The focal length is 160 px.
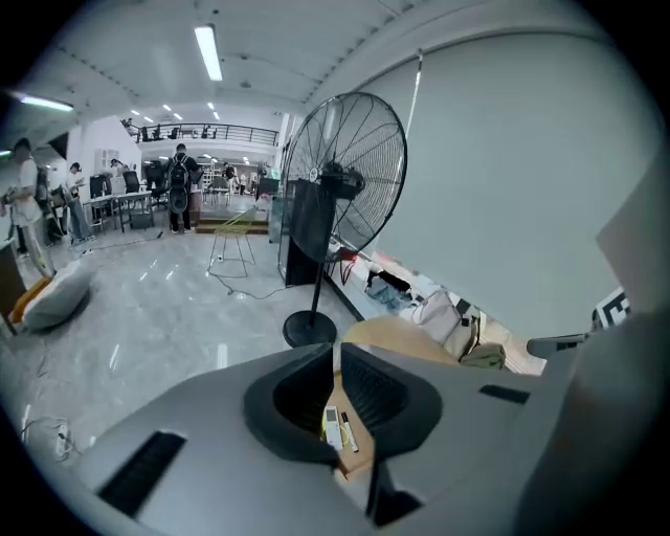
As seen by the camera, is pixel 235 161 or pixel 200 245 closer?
pixel 200 245

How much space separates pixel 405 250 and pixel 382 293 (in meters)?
0.375

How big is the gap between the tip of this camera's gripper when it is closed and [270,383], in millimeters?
64

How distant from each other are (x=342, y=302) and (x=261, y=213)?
2835 millimetres

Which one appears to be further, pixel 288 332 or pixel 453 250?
pixel 288 332

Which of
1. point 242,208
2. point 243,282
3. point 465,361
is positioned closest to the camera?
point 465,361

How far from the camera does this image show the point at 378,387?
70mm

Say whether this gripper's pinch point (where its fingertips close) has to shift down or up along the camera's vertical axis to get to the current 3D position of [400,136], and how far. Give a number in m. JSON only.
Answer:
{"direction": "up", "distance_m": 0.436}

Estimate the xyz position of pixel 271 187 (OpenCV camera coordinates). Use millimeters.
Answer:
(-1454, -1806, 3226)

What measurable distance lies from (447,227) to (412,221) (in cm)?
26.1

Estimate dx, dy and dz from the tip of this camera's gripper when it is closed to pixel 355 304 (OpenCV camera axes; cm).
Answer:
(17.1, 28.1, 128.6)

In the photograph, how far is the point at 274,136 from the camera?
344.5 cm

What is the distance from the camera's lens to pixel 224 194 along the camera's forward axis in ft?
10.985

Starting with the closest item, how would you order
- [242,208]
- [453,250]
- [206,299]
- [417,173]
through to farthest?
[453,250]
[417,173]
[206,299]
[242,208]

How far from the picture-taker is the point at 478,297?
2.327 ft

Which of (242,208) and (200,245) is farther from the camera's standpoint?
(242,208)

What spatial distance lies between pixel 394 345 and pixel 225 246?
2.581 metres

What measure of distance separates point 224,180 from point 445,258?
189.29 inches

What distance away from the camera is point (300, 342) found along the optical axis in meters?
1.020

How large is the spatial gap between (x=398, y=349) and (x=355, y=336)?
0.201 meters

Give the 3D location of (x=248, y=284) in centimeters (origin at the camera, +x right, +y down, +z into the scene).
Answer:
(-91.0, 17.9, 152.5)

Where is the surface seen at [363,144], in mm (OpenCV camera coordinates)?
(109, -473, 516)

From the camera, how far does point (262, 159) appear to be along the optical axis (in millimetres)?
3600

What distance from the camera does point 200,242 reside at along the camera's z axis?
6.913 feet

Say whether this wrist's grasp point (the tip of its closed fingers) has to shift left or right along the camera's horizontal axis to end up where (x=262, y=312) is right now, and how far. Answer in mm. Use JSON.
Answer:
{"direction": "left", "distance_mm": 630}

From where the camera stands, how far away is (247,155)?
340.8 cm

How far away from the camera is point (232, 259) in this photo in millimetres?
1891
